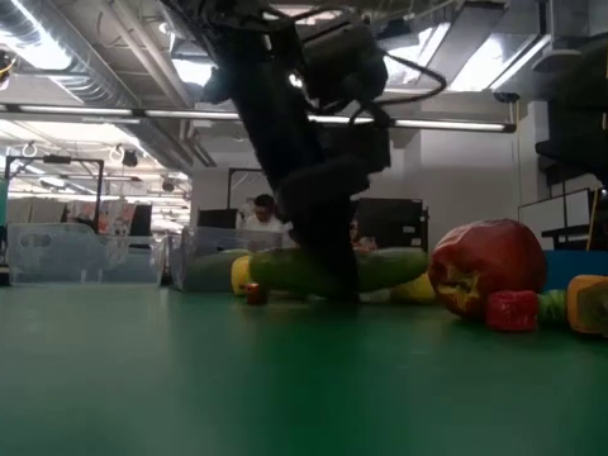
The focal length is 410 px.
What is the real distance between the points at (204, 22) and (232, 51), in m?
0.031
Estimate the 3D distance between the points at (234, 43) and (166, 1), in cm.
10.1
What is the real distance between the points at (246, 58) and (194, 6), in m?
0.057
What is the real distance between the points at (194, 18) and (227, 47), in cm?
3.6
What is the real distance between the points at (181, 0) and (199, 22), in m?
0.030
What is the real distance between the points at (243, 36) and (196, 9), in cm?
4.5
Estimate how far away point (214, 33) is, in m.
0.344
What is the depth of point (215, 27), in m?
0.344
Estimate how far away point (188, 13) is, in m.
0.348
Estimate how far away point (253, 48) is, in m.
0.360
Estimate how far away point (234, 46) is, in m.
0.347
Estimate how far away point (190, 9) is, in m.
0.347
